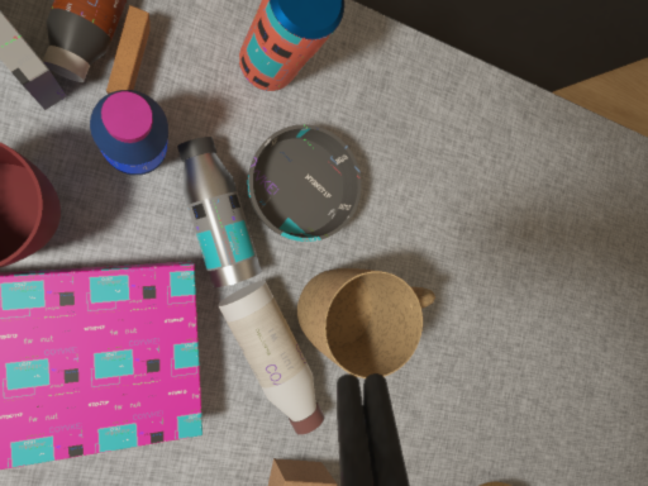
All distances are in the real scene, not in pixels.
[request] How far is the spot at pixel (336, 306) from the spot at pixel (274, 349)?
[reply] 3.4 inches
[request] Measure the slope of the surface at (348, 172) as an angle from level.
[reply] 81°
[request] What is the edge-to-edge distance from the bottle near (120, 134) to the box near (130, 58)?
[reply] 0.2 inches
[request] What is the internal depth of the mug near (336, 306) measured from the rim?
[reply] 3.5 inches
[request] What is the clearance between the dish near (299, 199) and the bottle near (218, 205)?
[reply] 0.3 inches
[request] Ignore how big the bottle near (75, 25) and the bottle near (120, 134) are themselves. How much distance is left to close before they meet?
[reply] 1.2 inches
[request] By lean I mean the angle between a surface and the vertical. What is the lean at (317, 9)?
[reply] 90°
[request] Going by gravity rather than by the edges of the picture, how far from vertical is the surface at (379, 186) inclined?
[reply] 90°
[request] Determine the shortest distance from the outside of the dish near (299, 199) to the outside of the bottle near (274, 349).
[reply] 1.6 inches
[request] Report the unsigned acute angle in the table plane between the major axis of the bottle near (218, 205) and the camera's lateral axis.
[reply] 73°
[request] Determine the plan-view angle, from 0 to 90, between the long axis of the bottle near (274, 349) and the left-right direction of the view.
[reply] 63°
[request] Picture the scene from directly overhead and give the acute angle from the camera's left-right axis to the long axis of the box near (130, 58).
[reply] 76°
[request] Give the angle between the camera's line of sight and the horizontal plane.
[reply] 71°
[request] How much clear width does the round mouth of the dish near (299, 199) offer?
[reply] 3.8 inches
